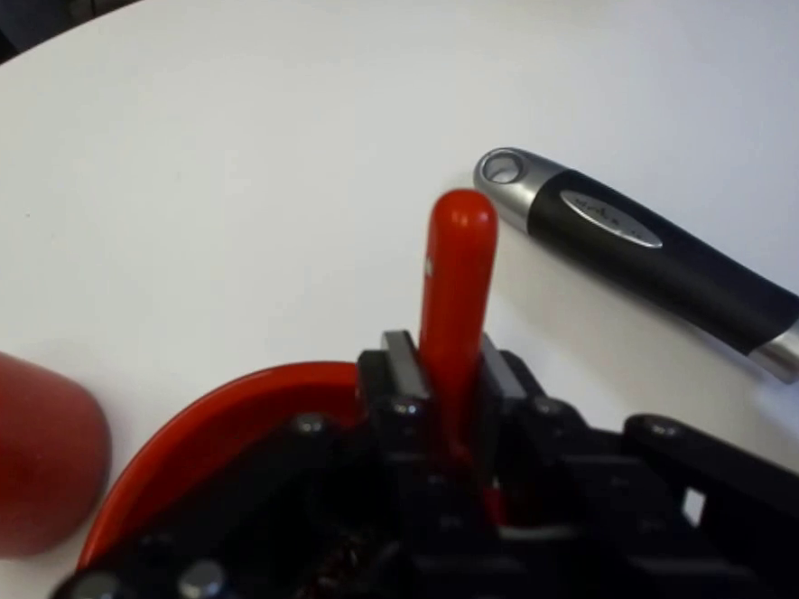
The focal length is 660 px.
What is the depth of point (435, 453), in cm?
10.9
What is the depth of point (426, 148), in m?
0.293
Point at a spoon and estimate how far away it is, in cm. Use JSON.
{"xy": [459, 265], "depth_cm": 13.7}
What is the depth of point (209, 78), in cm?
35.0
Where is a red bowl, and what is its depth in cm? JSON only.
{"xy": [221, 423], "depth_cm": 22.9}
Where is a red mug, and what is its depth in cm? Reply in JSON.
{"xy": [41, 454], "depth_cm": 24.1}
